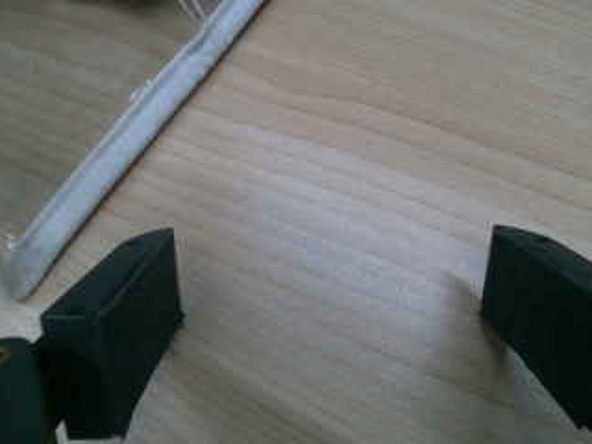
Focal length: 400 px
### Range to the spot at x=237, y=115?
14.1 cm

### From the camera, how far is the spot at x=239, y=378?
10.1 cm

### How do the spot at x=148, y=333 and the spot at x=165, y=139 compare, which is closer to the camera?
the spot at x=148, y=333

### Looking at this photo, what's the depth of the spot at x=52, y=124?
14.0 cm

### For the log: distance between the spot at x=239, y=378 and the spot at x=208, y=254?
3.6 cm

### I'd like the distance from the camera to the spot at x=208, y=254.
11.7 cm

